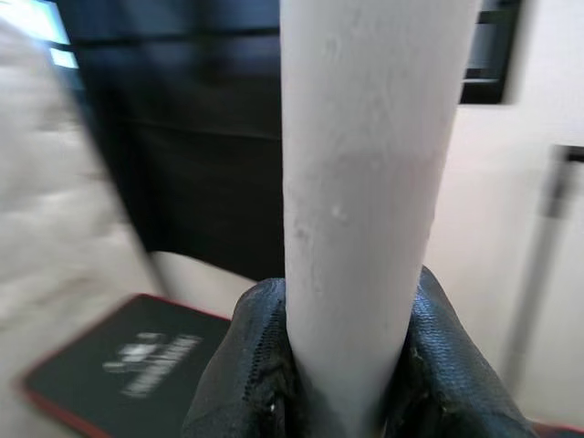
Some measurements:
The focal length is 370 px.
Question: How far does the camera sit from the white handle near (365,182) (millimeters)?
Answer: 66 mm

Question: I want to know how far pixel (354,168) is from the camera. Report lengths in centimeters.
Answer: 6.6 cm

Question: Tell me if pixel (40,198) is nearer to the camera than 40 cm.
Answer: no

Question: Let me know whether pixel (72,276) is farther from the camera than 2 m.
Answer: no

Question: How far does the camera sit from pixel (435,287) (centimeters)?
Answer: 9.6 cm

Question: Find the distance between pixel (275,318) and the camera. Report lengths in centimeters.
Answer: 6.6 cm

